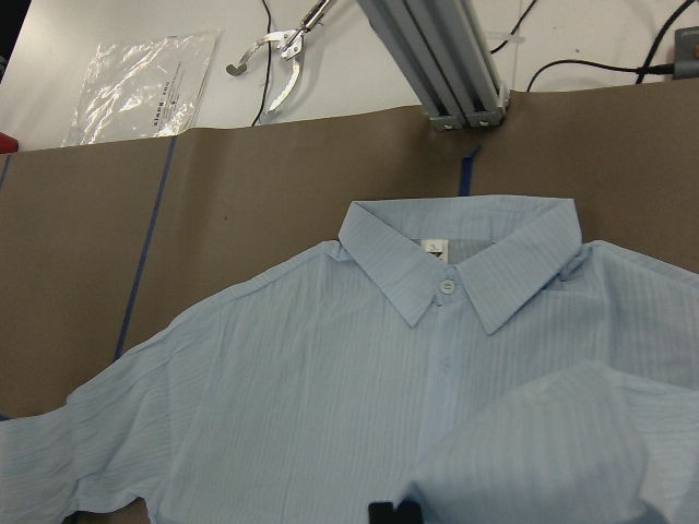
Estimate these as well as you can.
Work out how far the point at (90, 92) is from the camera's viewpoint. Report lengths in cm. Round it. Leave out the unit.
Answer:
96
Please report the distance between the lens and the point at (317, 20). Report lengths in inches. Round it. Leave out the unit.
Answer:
29
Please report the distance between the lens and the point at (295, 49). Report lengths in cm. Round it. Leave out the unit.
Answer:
74
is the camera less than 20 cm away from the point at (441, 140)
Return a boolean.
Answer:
false
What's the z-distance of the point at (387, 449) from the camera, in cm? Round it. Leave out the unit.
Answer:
42
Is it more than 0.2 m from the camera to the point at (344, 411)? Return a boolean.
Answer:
true
